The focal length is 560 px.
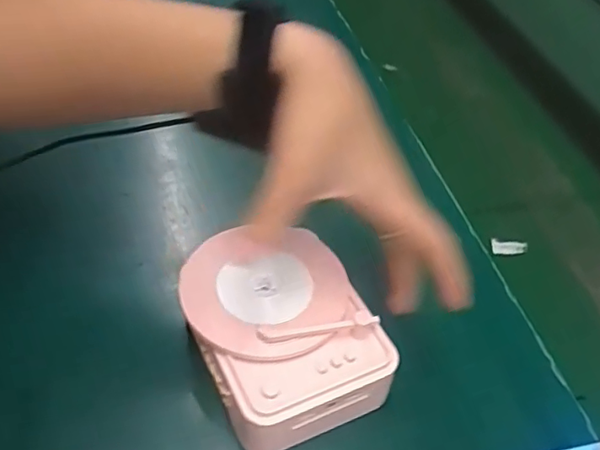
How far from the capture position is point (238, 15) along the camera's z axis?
11.38 inches

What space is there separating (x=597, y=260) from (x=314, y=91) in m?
0.31

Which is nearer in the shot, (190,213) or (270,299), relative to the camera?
(270,299)

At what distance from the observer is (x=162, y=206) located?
1.497 feet

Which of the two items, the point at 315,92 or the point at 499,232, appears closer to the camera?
the point at 315,92

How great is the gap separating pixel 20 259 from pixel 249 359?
0.628ft

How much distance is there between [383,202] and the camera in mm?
304

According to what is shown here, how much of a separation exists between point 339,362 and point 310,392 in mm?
26

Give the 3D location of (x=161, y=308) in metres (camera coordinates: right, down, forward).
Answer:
(-0.101, 0.061, 0.406)

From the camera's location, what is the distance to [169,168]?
48.2 cm

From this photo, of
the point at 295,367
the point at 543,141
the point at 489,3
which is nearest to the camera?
the point at 295,367

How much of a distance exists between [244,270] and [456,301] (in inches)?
5.03

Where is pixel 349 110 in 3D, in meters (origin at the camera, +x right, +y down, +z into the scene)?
(0.024, -0.057, 0.289)

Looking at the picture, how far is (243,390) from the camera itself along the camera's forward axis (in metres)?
0.30

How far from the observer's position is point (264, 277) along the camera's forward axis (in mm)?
349

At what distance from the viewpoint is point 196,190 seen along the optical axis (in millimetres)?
475

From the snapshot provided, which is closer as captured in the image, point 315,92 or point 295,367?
point 315,92

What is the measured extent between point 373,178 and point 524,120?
529 mm

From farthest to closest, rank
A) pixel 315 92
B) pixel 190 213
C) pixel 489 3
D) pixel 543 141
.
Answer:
pixel 489 3 → pixel 543 141 → pixel 190 213 → pixel 315 92

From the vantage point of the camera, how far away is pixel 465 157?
0.75 metres

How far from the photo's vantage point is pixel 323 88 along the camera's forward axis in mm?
282

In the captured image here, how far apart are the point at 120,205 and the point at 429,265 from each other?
256 mm

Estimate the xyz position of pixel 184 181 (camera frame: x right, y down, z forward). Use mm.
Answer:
(-98, -36, 480)
